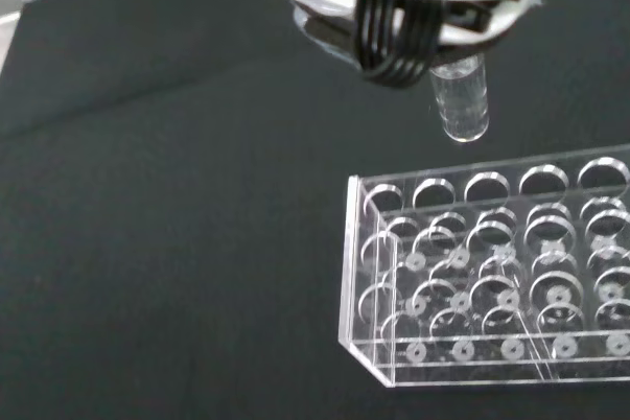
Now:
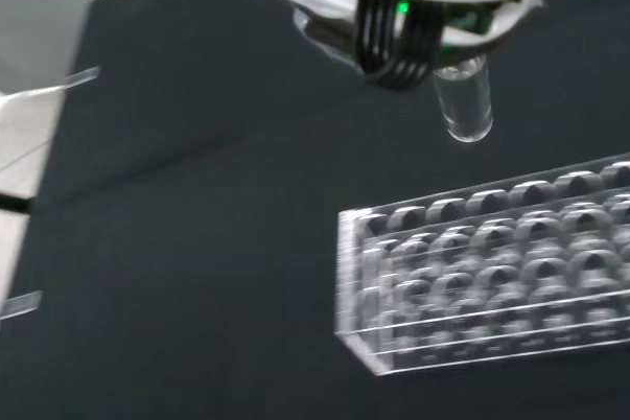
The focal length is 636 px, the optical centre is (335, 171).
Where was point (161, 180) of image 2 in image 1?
[127, 117]
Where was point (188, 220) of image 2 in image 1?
[155, 169]
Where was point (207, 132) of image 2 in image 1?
[186, 64]
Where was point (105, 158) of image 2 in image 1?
[64, 86]
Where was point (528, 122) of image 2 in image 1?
[584, 80]
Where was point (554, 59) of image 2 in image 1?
[622, 2]
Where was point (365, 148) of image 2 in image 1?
[375, 98]
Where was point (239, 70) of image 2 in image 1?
out of view
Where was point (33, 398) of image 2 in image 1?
out of view
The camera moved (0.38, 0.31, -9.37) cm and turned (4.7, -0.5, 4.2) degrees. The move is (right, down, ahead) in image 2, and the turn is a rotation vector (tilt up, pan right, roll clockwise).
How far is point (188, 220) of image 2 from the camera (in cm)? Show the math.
Match in image 1: (155, 169)
Lens distortion: small
Without the rotation = (155, 169) rotated by (-4.7, 0.5, -4.2) degrees = (163, 234)
Shift in x = 163 - 188 = -25 px
Pixels from centre = 163 - 335 = -172 px
Depth = (focal length * move right - pixels from centre * move ahead) / shift = (636 * 0.38 - (-172) * (-9.37)) / (-25) = (241.68 - 1611.64) / (-25) = -1369.96 / (-25) = 54.8 cm
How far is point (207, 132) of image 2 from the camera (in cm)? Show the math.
Match in image 1: (186, 64)
Lens distortion: small
Without the rotation = (186, 64) rotated by (-4.7, 0.5, -4.2) degrees = (188, 128)
Shift in x = 188 - 207 = -19 px
Pixels from centre = 188 - 335 = -147 px
Depth = (focal length * move right - pixels from centre * move ahead) / shift = (636 * 0.38 - (-147) * (-9.37)) / (-19) = (241.68 - 1377.39) / (-19) = -1135.71 / (-19) = 59.8 cm
